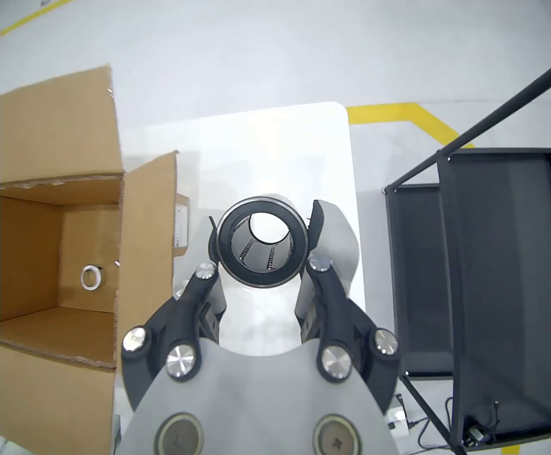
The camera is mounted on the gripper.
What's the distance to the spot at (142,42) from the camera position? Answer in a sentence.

The range from the camera to the spot at (142,42) is 122.2 centimeters.

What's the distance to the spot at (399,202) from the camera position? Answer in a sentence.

The range from the camera to the spot at (399,202) is 86.9 centimeters.

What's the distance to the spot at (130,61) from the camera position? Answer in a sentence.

The range from the camera to the spot at (130,61) is 121.1 centimeters.

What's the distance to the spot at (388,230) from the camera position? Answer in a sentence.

The range from the camera to the spot at (388,230) is 88.6 centimeters.

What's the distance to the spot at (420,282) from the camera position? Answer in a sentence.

The range from the camera to the spot at (420,282) is 81.1 centimeters.

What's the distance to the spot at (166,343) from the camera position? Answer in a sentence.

The range from the camera to the spot at (166,343) is 6.5 centimeters.

